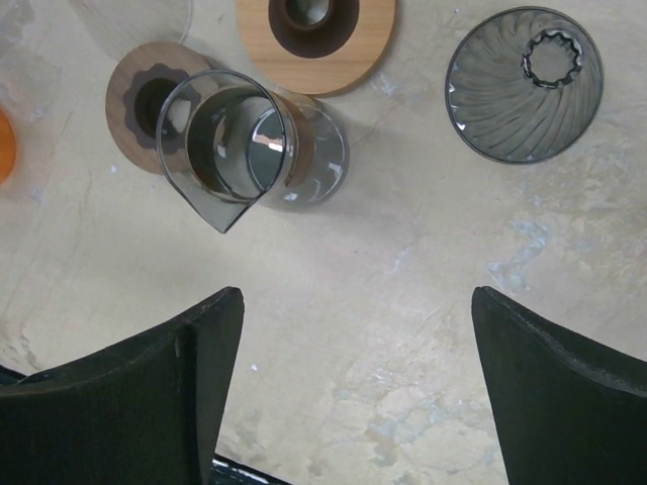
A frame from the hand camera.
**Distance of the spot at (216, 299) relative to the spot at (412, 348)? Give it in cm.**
It comes to 25.6 cm.

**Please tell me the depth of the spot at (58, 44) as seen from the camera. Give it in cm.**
It's 39.2 cm away.

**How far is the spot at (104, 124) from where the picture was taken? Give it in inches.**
About 15.5 in.

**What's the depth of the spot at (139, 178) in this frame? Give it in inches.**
Approximately 15.4 in.

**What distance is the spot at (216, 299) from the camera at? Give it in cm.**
13.1 cm, roughly.

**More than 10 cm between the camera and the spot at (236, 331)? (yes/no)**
Yes

